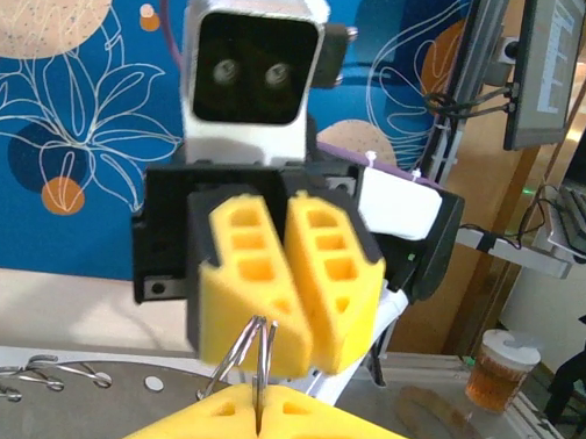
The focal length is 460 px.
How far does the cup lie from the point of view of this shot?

~75.5 centimetres.

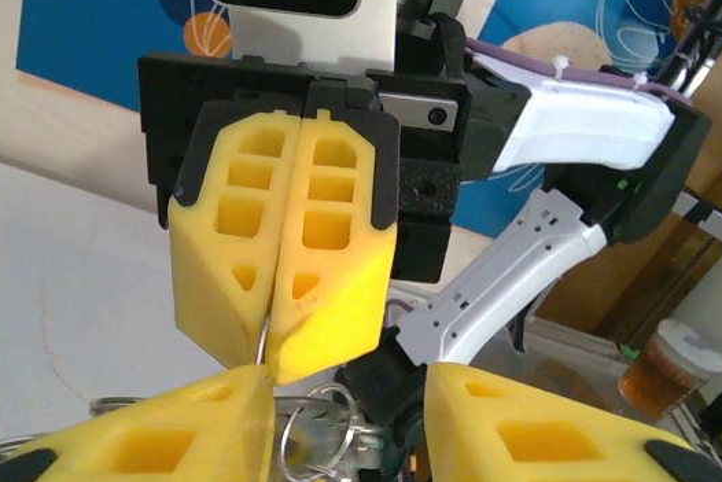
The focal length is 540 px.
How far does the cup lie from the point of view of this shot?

~72.4 centimetres.

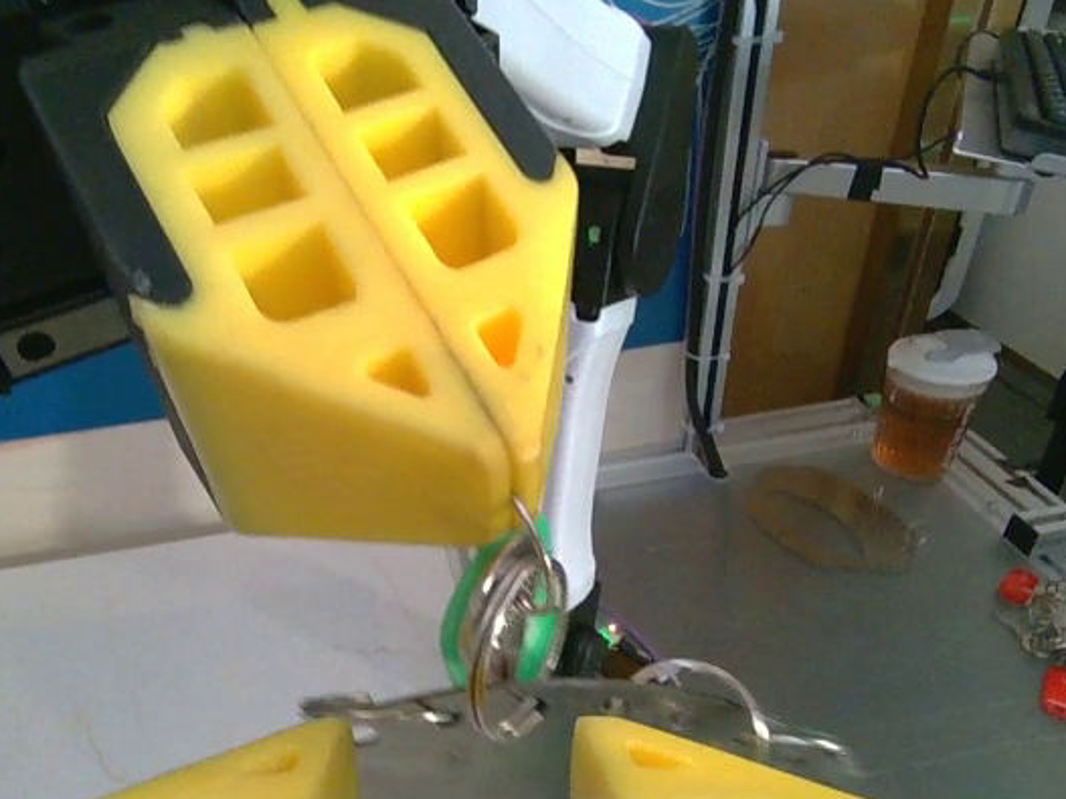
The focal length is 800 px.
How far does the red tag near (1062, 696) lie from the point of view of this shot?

~58.1 centimetres.

